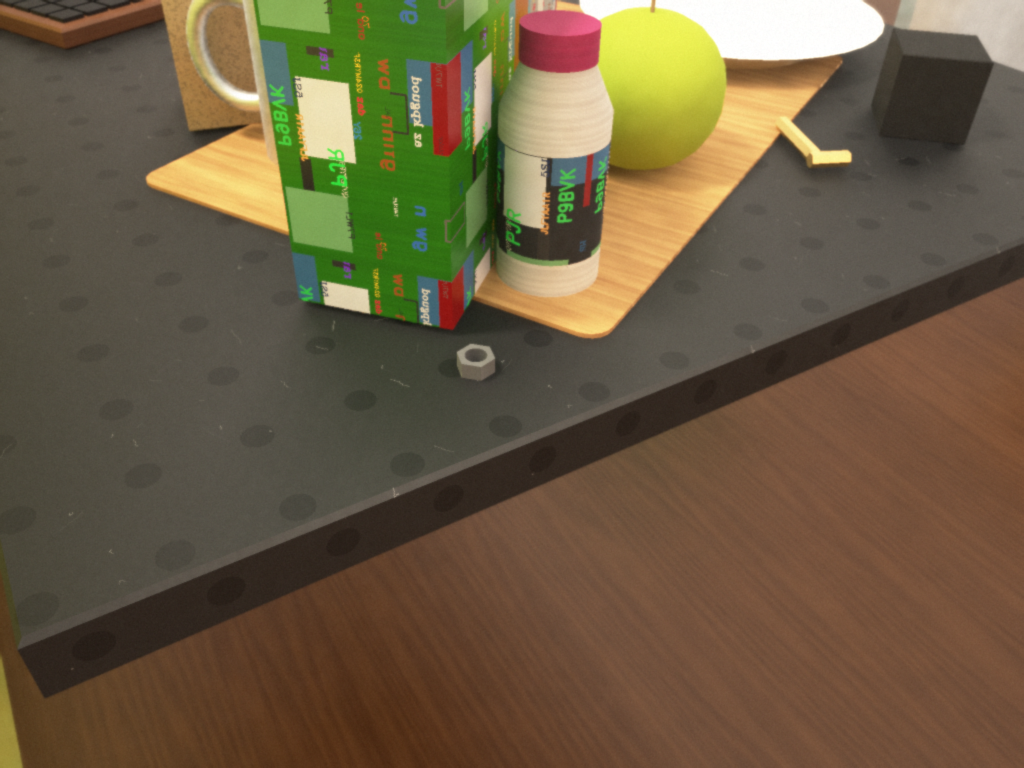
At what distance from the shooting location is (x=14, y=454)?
29.3cm

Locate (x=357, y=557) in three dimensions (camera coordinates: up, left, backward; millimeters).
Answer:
(-57, 51, -292)

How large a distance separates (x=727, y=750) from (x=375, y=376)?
0.892m

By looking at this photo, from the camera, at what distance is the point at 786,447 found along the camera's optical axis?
1.457 metres

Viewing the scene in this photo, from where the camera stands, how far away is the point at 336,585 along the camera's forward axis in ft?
4.000

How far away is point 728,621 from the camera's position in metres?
1.188

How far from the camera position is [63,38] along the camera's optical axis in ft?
1.917

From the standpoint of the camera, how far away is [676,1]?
26.74 inches

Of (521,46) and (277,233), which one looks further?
(277,233)

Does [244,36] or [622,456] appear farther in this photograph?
[622,456]

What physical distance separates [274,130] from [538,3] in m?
0.271

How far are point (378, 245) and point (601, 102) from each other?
9.9 cm

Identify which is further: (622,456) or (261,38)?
(622,456)

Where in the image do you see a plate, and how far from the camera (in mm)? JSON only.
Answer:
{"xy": [769, 27], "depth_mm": 644}

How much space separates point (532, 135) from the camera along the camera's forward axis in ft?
1.075

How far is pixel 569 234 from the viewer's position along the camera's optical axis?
0.352 meters

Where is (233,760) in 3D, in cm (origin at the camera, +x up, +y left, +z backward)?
(-43.4, 32.1, -102.3)

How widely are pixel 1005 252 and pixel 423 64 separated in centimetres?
29.6

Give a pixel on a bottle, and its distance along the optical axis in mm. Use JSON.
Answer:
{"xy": [553, 157], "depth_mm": 331}
